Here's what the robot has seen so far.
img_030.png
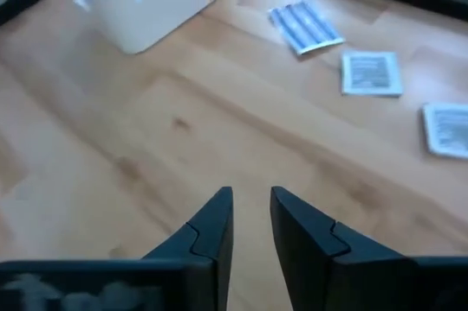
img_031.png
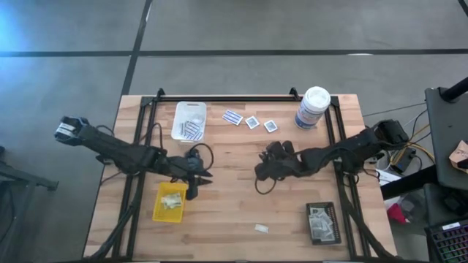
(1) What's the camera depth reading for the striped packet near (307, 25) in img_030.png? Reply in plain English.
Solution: Looks like 328 mm.
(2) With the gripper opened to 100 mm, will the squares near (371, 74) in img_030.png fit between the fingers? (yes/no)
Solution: yes
